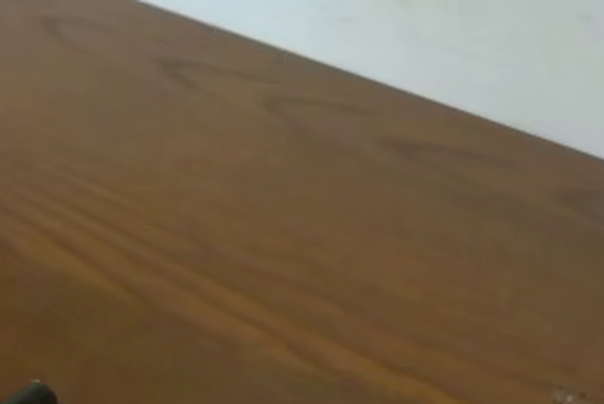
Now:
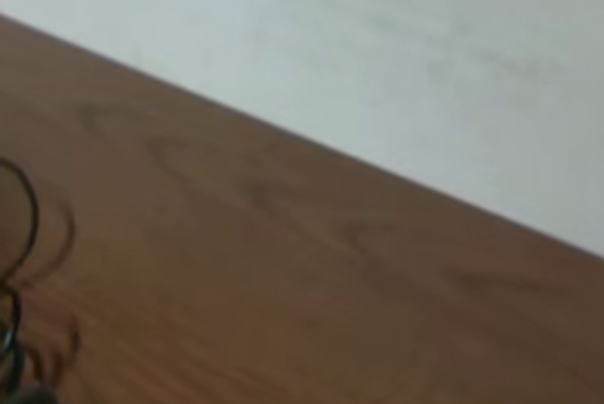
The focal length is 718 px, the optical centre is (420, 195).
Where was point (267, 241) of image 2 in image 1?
[182, 106]
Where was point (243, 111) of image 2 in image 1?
[147, 4]
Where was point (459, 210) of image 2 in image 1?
[388, 92]
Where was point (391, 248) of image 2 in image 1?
[319, 118]
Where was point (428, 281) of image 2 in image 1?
[361, 146]
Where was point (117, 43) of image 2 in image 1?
out of view
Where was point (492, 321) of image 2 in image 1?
[432, 179]
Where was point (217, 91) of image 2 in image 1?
out of view
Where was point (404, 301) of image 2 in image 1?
[337, 160]
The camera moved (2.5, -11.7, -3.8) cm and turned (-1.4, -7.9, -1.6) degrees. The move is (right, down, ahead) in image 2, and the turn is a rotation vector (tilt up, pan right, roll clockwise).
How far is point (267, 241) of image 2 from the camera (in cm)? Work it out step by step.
In image 1: (182, 106)
Lens distortion: small
With the camera's turn undone = (182, 106) rotated by (1.4, 7.9, 1.6) degrees = (290, 86)
Disparity in y = 86 - 241 = -155 px
Pixels from centre = 86 - 195 = -109 px
Depth = (focal length * move down - pixels from centre * move ahead) / disparity = (718 * (-11.7) - (-109) * (-3.8)) / (-155) = (-8400.6 - 414.2) / (-155) = -8814.8 / (-155) = 56.9 cm
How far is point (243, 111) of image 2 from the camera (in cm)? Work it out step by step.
In image 1: (147, 4)
Lens distortion: small
With the camera's turn undone = (147, 4) rotated by (1.4, 7.9, 1.6) degrees = (259, -13)
Disparity in y = -13 - 111 = -124 px
Pixels from centre = -13 - 195 = -208 px
Depth = (focal length * move down - pixels from centre * move ahead) / disparity = (718 * (-11.7) - (-208) * (-3.8)) / (-124) = (-8400.6 - 790.4) / (-124) = -9191 / (-124) = 74.1 cm
